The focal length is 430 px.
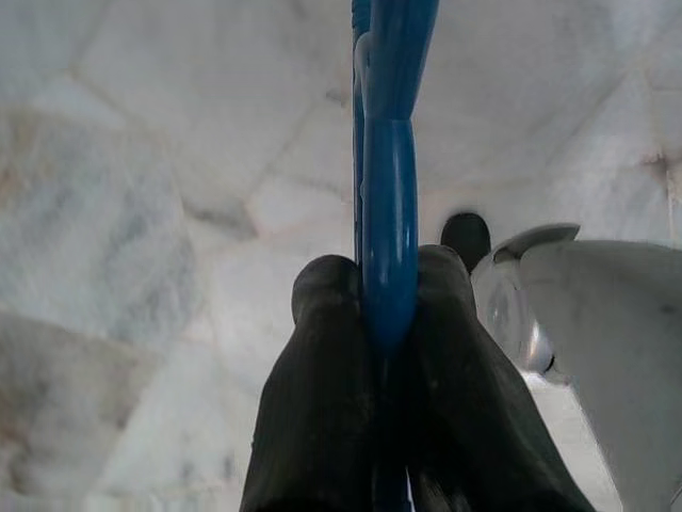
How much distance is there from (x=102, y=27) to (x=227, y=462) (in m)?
0.676

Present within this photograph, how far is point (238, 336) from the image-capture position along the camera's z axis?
2.129 ft

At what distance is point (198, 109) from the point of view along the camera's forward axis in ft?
1.977

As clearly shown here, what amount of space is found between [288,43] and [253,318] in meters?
0.397

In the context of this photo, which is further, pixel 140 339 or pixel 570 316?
pixel 140 339

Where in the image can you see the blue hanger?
(390, 159)

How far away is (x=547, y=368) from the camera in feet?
0.949

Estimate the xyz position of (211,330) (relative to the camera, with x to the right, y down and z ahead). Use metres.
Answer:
(-0.202, 0.106, 0.650)

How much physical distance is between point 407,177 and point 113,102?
67.6 cm

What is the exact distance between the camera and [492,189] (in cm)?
58.9

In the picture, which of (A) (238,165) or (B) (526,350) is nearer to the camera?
(B) (526,350)

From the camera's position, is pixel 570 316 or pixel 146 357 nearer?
pixel 570 316

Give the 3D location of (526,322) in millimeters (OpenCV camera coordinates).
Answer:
(120, 40, 278)

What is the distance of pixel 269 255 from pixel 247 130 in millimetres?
181

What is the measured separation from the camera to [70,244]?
0.642m

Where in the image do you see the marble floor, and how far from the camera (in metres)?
(128, 214), 0.631 metres

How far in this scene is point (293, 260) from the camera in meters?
0.625

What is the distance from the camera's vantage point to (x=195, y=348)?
655mm

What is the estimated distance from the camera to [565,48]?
22.03 inches
